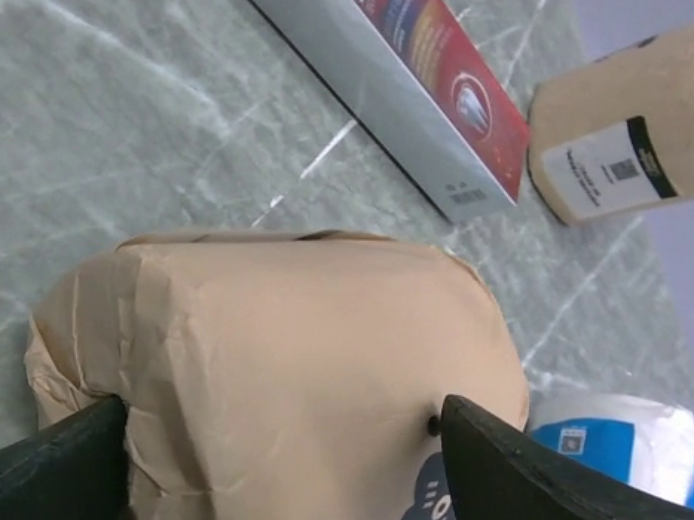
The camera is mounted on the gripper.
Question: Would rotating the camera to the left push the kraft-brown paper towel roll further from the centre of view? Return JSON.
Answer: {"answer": "yes"}

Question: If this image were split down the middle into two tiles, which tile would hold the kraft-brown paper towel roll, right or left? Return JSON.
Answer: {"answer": "right"}

